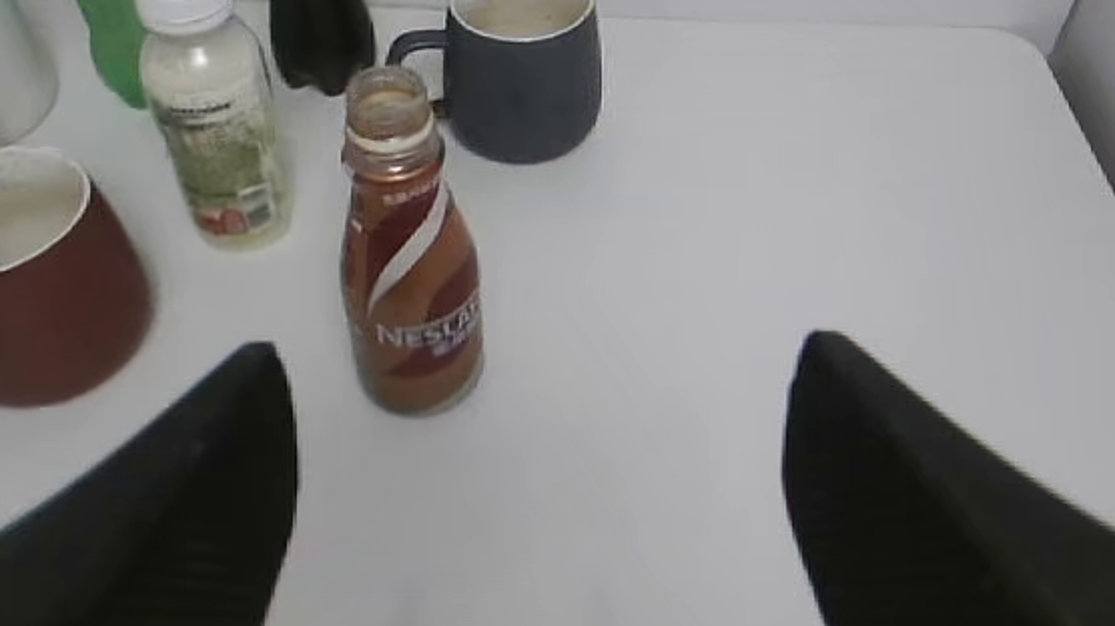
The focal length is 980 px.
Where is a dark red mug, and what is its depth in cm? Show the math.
Pixel: (29, 281)
Edge pixels: (32, 149), (32, 406)
Size in the image = 406 - 149 = 257 px
Actual size ≈ 10.7 cm
Distance = focal length × actual size / size in the image = 980 × 10.7 / 257 = 40.8 cm
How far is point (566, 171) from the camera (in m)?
0.524
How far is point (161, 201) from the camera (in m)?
0.513
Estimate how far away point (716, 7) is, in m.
0.625
